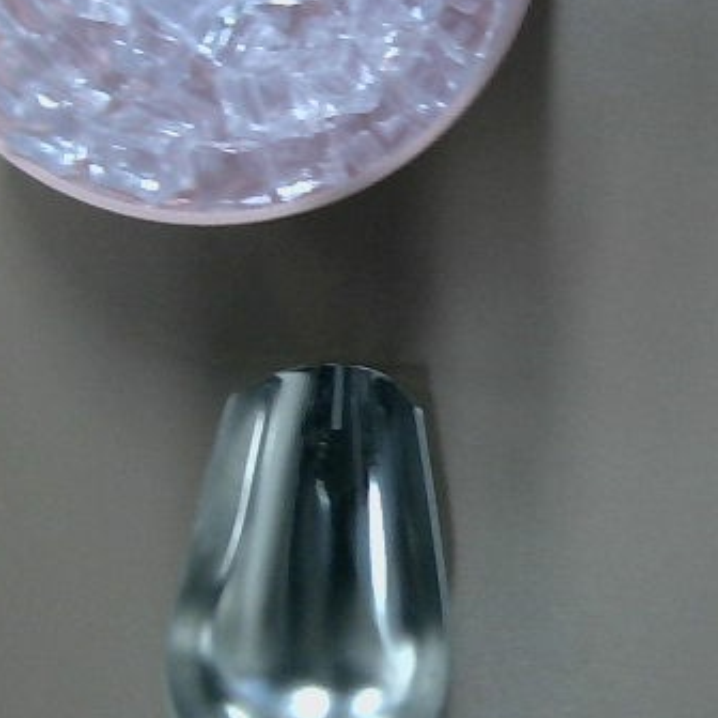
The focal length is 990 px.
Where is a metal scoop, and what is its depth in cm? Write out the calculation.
Location: (306, 648)
Edge pixels: (180, 592), (445, 592)
Size in pixels = 445 − 180 = 265 px
Physical size ≈ 9.3 cm
Depth = focal length × physical size ÷ size in pixels = 990 × 9.3 ÷ 265 = 34.7 cm
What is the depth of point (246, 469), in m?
0.354
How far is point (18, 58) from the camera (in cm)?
31.1
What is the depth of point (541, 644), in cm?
37.2
